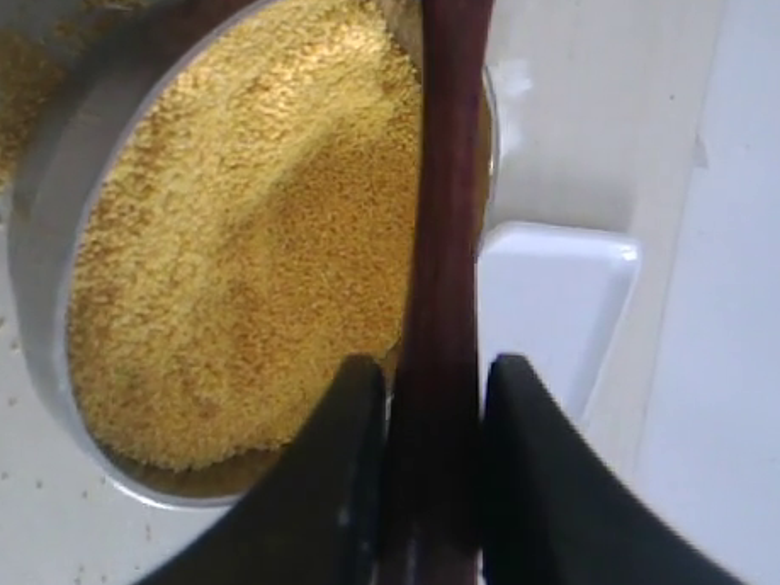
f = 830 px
Is the metal bowl @ x=43, y=213 to the gripper's left or to its right?

Left

Distance from the end of the fingers to the wooden spoon @ x=446, y=160, please. A rough figure will do.

4 cm

Report the distance the metal bowl @ x=43, y=213 lies ahead of the fingertips along the gripper's heading. A rough figure will do.

5 cm

Looking at the wrist feed, should the fingers be moved up or down to point at the metal bowl @ x=43, y=213?

Up

